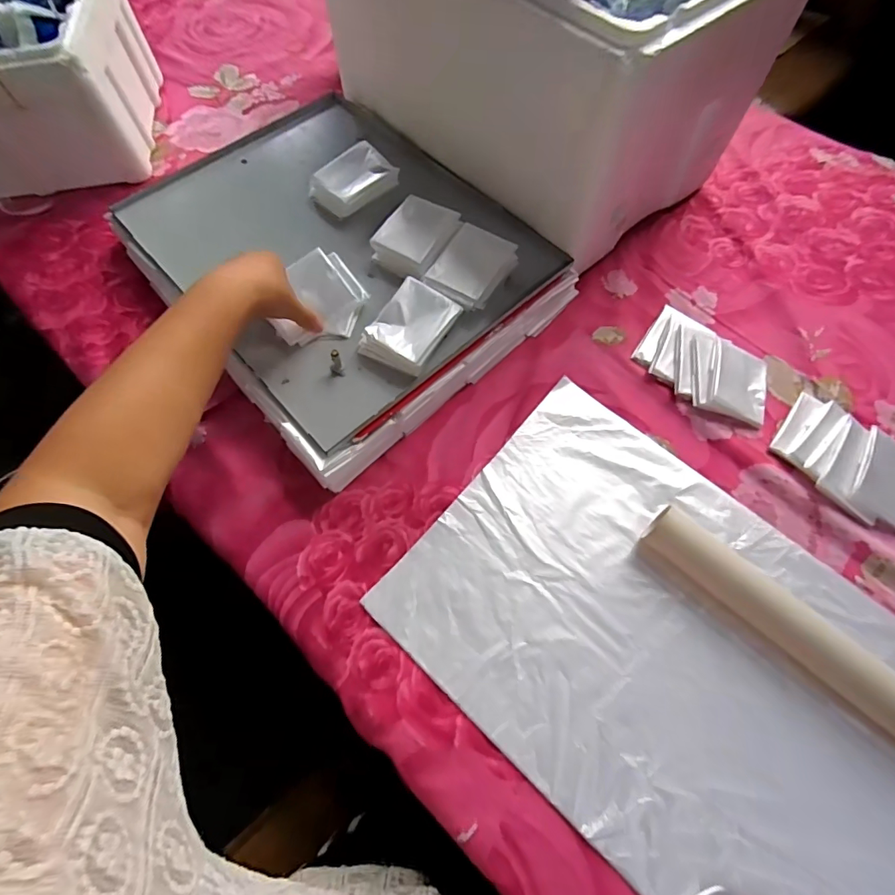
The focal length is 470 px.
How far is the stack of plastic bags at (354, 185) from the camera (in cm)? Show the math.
Edge pixels: (317, 203), (385, 158)
Physical size ≈ 9.6 cm
Size in pixels = √((385 − 317)² + (203 − 158)²) = 82 px
Depth = focal length × physical size / size in pixels = 470 × 9.6 / 82 = 55.0 cm
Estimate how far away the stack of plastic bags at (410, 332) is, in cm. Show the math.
Edge pixels: (434, 289), (381, 364)
Physical size ≈ 9.2 cm
Size in pixels = √((434 − 381)² + (364 − 289)²) = 92 px
Depth = focal length × physical size / size in pixels = 470 × 9.2 / 92 = 47.0 cm
